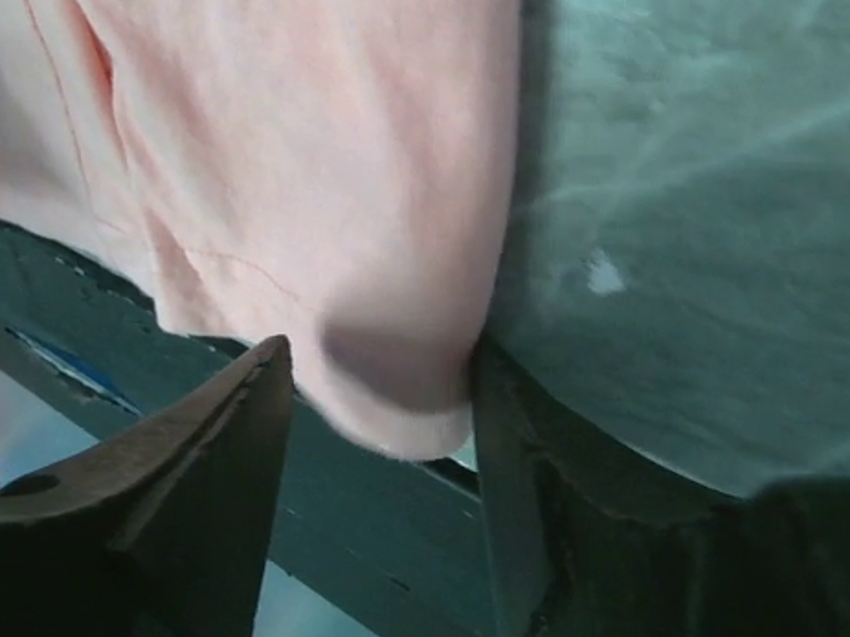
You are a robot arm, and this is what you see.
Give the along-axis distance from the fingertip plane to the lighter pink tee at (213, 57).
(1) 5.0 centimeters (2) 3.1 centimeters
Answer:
2
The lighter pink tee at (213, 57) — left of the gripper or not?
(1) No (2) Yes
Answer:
2
